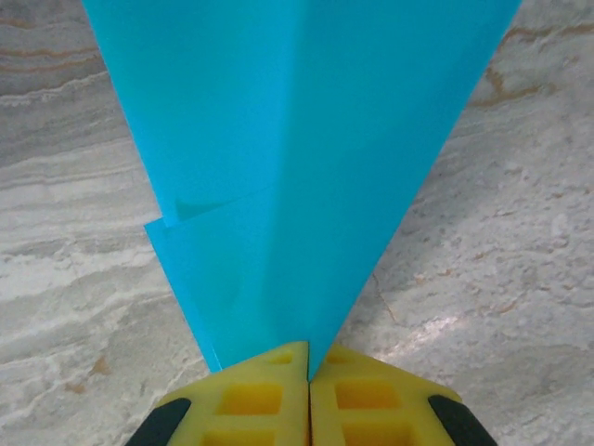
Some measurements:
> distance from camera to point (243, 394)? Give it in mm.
Estimated at 71 mm.
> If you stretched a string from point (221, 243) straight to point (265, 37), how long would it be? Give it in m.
It comes to 0.051 m.
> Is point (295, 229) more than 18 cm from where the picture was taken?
No.
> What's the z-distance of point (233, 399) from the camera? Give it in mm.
Approximately 69 mm.
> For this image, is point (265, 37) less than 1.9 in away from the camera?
No.
